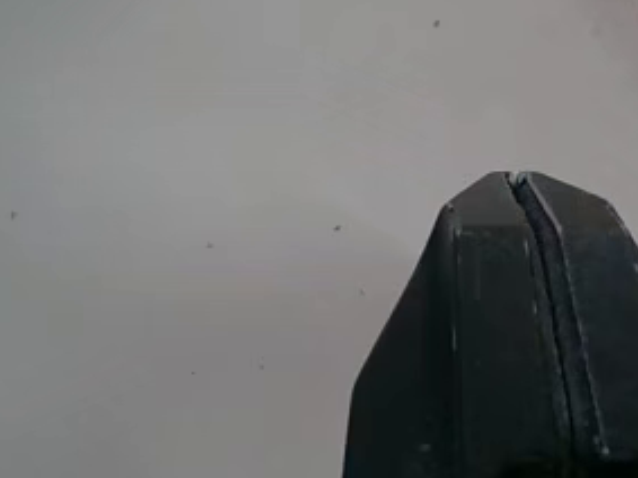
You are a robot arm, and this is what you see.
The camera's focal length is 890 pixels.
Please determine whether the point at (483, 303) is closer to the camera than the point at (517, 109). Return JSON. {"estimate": true}
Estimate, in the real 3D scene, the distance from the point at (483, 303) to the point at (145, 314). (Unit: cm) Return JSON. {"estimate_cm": 6.9}
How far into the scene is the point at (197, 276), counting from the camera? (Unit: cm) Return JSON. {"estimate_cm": 13.0}
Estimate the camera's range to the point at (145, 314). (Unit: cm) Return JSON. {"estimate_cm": 12.7}
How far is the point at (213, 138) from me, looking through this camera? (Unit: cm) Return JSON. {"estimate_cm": 14.5}
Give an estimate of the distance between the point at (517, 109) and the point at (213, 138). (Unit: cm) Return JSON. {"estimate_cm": 5.0}
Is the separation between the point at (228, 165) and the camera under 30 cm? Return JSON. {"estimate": true}
